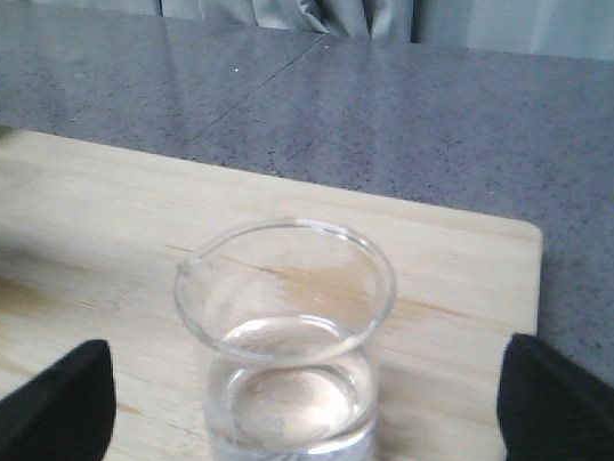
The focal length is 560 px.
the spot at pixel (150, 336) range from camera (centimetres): 19
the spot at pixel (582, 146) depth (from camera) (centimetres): 35
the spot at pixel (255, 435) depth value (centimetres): 15
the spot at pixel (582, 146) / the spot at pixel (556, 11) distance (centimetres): 20
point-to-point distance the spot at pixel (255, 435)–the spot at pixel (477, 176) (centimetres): 23
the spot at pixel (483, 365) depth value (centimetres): 18
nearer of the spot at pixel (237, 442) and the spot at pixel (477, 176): spot at pixel (237, 442)
